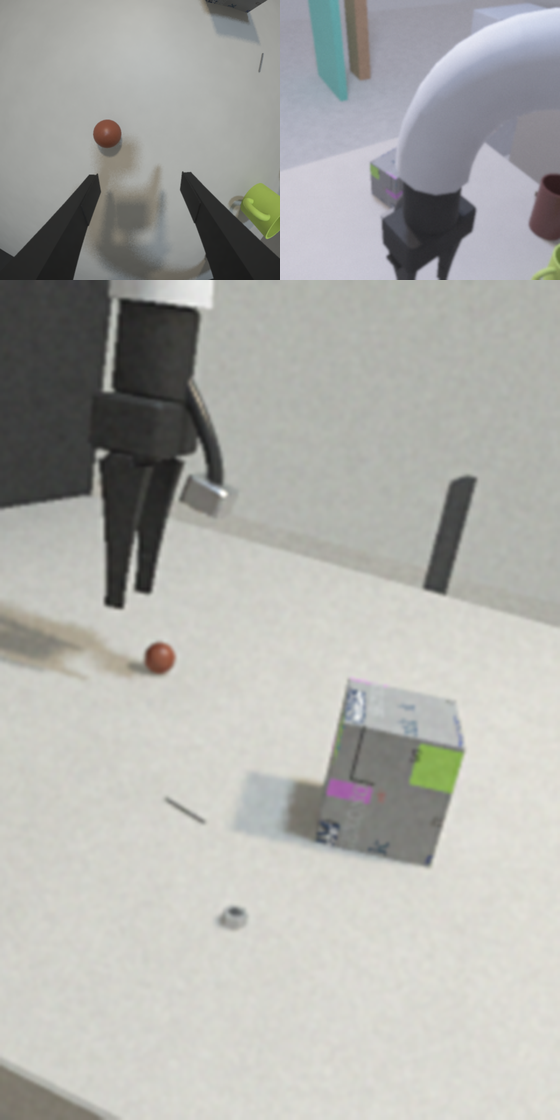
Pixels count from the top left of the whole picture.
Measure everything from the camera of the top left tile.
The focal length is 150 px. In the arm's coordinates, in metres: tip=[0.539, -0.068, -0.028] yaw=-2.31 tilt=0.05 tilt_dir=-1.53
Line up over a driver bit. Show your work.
Driver bit: pixel (261, 62)
Spot straight below the gripper: (137, 151)
Gap right in the picture ≈ 0.186 m
Gap up in the picture ≈ 0.125 m
Picture right, in the arm's axes = (cos(yaw), sin(yaw)) = (cos(-2.31), sin(-2.31)) = (-0.674, -0.739)
Picture up, in the arm's axes = (-sin(yaw), cos(yaw)) = (0.739, -0.674)
Move = gap right × picture right + gap up × picture up = 0.186 × (-0.674, -0.739) + 0.125 × (0.739, -0.674) = (-0.033, -0.222) m
Goal = tip + move = (0.539, -0.068) + (-0.033, -0.222) = (0.506, -0.290) m
Distance to move = √((-0.033)² + (-0.222)²) = 0.224 m
Lined up to begin with (within 0.02 m)? 0.224 ≥ 0.02, so no
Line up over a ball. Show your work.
Ball: pixel (107, 133)
Spot straight below the gripper: (137, 151)
Gap right in the picture ≈ -0.028 m
Gap up in the picture ≈ 0.026 m
Picture right, in the arm's axes = (cos(yaw), sin(yaw)) = (cos(-2.31), sin(-2.31)) = (-0.674, -0.739)
Picture up, in the arm's axes = (-sin(yaw), cos(yaw)) = (0.739, -0.674)
Move = gap right × picture right + gap up × picture up = -0.028 × (-0.674, -0.739) + 0.026 × (0.739, -0.674) = (0.038, 0.003) m
Goal = tip + move = (0.539, -0.068) + (0.038, 0.003) = (0.577, -0.065) m
Distance to move = √(0.038² + 0.003²) = 0.038 m
Lined up to begin with (within 0.02 m)? 0.038 ≥ 0.02, so no
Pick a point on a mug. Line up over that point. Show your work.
Mug: pixel (265, 205)
Spot straight below the gripper: (137, 151)
Gap right in the picture ≈ 0.189 m
Gap up in the picture ≈ -0.084 m
Picture right, in the arm's axes = (cos(yaw), sin(yaw)) = (cos(-2.31), sin(-2.31)) = (-0.674, -0.739)
Picture up, in the arm's axes = (-sin(yaw), cos(yaw)) = (0.739, -0.674)
Move = gap right × picture right + gap up × picture up = 0.189 × (-0.674, -0.739) + (-0.084) × (0.739, -0.674) = (-0.189, -0.083) m
Goal = tip + move = (0.539, -0.068) + (-0.189, -0.083) = (0.350, -0.151) m
Distance to move = √((-0.189)² + (-0.083)²) = 0.206 m
Lined up to begin with (within 0.02 m)? 0.206 ≥ 0.02, so no
